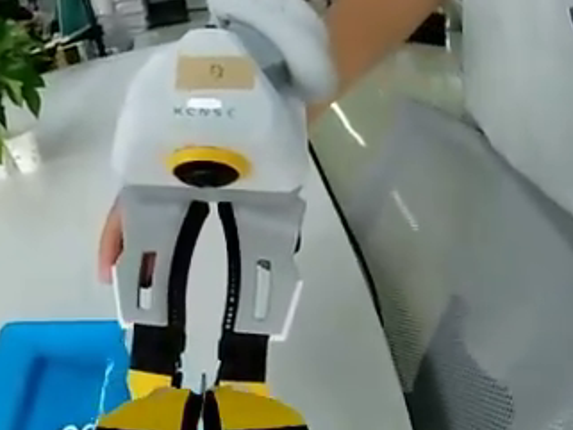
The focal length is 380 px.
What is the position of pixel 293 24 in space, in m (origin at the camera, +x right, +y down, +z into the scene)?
(0.005, -0.067, 0.121)

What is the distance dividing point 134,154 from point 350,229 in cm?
34.7

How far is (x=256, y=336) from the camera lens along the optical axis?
0.158 m

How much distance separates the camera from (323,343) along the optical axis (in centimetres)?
31.2

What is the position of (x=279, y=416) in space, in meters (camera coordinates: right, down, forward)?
(0.001, 0.055, 0.093)

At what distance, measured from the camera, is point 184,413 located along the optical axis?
0.313 feet

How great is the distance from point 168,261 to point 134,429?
9.3cm

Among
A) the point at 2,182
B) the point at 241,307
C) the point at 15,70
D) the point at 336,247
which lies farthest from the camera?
the point at 2,182

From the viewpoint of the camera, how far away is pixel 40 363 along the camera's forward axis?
10.76 inches

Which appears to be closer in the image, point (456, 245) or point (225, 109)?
point (225, 109)

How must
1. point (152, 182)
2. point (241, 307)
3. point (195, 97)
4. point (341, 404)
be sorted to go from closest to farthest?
point (195, 97) < point (152, 182) < point (241, 307) < point (341, 404)

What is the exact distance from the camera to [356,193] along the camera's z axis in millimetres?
456

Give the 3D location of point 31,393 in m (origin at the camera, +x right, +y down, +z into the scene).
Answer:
(-0.215, 0.162, 0.247)

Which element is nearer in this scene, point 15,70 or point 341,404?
point 341,404

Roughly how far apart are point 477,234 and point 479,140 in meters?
0.083

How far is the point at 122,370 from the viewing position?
0.252 meters

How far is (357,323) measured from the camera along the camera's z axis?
1.079 ft

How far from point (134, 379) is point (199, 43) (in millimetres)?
140

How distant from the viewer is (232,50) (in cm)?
11.7

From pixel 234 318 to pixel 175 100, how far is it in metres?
0.095

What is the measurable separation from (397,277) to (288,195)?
23.3 centimetres

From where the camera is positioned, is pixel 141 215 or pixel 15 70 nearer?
pixel 141 215

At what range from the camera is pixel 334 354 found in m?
0.303
